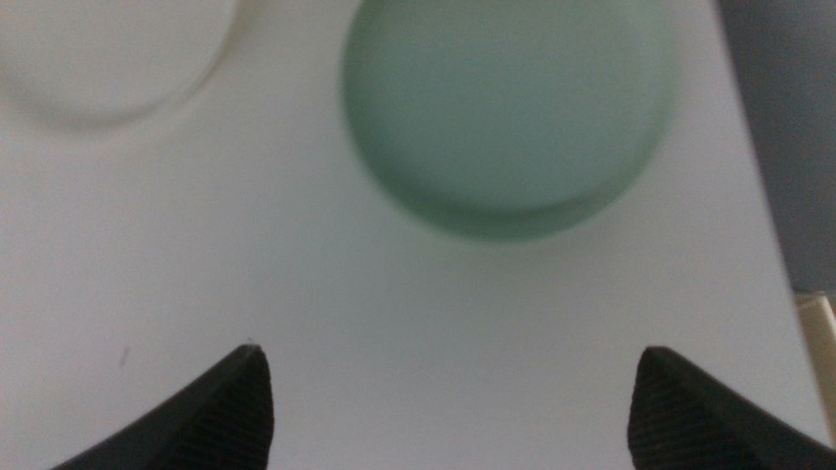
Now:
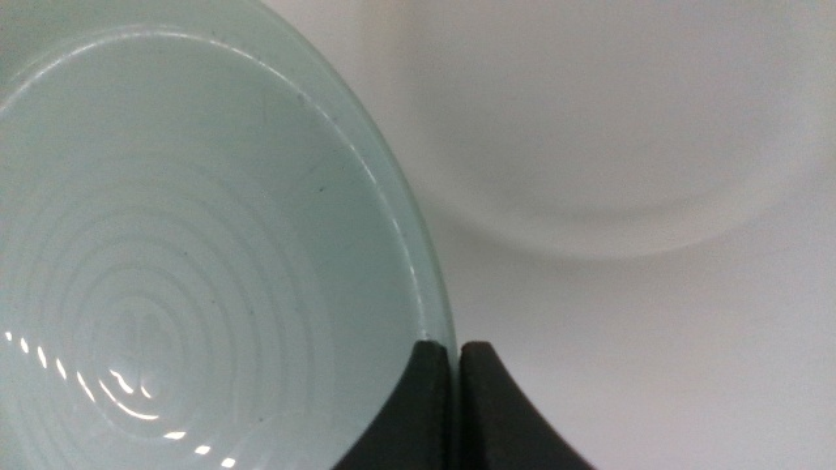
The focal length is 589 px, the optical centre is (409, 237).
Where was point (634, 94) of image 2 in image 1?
[134, 44]
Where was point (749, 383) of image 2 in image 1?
[246, 188]
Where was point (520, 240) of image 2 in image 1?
[90, 157]
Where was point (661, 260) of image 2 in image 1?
[178, 137]
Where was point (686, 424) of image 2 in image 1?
[219, 226]
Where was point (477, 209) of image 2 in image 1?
[57, 147]
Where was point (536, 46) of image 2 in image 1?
[67, 34]
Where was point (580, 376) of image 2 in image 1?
[151, 225]
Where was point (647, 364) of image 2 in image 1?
[188, 201]
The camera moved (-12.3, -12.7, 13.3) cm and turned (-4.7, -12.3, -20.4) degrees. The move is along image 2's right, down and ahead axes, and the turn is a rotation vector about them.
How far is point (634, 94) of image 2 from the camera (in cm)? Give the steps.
In image 1: (134, 44)
Lens distortion: small
Without the rotation = (134, 44) rotated by (4.7, 12.3, 20.4) degrees = (355, -58)
Parallax in x = 355 - 634 = -279 px
Pixels from centre = 355 - 409 = -54 px
Depth = (focal length × move right - pixels from centre × move ahead) / parallax = (589 × (-12.3) - (-54) × 13.3) / (-279) = (-7244.7 - (-718.2)) / (-279) = -6526.5 / (-279) = 23.4 cm
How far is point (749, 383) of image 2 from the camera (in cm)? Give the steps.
In image 1: (246, 188)
Lens distortion: small
Without the rotation = (246, 188) rotated by (4.7, 12.3, 20.4) degrees = (408, 111)
Parallax in x = 408 - 749 = -341 px
Pixels from centre = 408 - 409 = -1 px
Depth = (focal length × move right - pixels from centre × move ahead) / parallax = (589 × (-12.3) - (-1) × 13.3) / (-341) = (-7244.7 - (-13.3)) / (-341) = -7231.4 / (-341) = 21.2 cm
